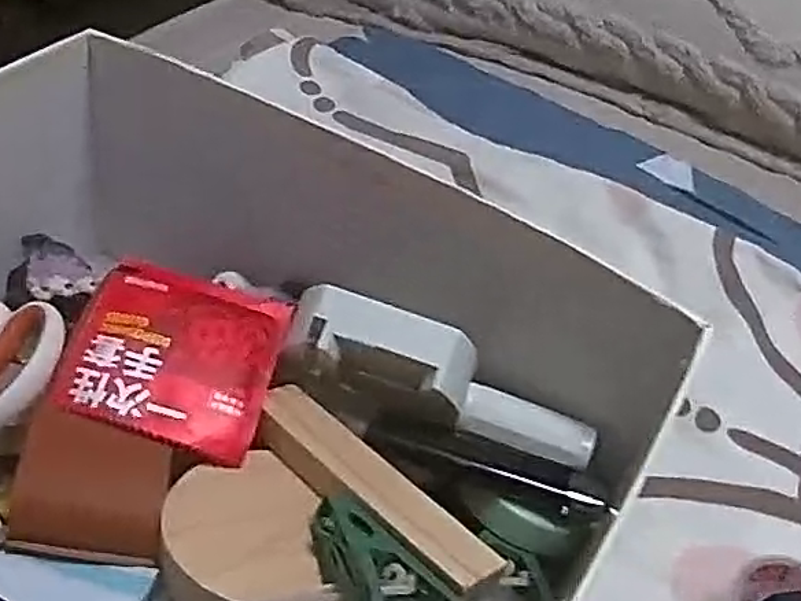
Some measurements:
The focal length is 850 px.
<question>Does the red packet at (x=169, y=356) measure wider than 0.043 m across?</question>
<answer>yes</answer>
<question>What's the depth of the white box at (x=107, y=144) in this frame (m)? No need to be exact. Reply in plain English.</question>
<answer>The camera sees the white box at (x=107, y=144) at a depth of 0.33 m.</answer>
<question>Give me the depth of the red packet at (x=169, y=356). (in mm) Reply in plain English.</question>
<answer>Measured from the camera, the red packet at (x=169, y=356) is 259 mm away.</answer>
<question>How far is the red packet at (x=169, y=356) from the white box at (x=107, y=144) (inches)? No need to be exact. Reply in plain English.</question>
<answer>The real-world distance between the red packet at (x=169, y=356) and the white box at (x=107, y=144) is approximately 5 in.</answer>
